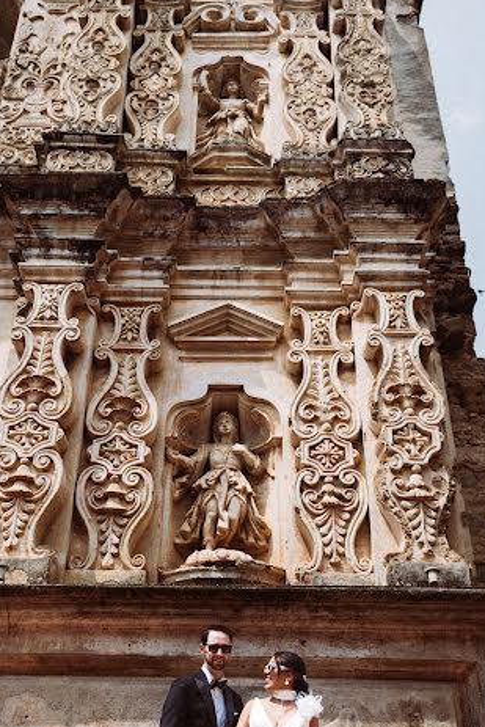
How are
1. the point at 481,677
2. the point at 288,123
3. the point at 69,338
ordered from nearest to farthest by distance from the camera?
the point at 481,677
the point at 69,338
the point at 288,123

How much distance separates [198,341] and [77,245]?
111 centimetres

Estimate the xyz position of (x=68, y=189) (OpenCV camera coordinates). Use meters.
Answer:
(-1.29, -1.29, 7.63)

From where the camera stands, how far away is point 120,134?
8261mm

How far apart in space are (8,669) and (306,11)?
22.2 feet

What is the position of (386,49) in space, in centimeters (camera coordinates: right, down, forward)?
(129, -280, 917)

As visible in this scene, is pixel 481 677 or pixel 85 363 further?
pixel 85 363

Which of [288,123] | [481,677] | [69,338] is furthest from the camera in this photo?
[288,123]

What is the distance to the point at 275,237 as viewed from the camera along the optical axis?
7.86 m

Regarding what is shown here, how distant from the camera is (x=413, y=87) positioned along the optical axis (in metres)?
9.43

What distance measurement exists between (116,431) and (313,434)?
129cm

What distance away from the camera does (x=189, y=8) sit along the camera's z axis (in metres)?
9.89

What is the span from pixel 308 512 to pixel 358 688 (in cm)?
116

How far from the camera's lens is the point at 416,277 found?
289 inches

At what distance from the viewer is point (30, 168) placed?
826cm

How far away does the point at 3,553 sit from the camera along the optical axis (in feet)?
19.8

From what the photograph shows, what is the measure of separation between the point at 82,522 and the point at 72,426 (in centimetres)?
65

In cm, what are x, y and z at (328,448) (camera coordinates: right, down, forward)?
(56, 55, 670)

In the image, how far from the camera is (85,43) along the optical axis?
9.15m

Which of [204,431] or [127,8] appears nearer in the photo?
[204,431]

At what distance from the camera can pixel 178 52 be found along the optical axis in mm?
9380

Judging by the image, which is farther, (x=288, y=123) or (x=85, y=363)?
(x=288, y=123)

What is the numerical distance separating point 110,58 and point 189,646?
5450 mm
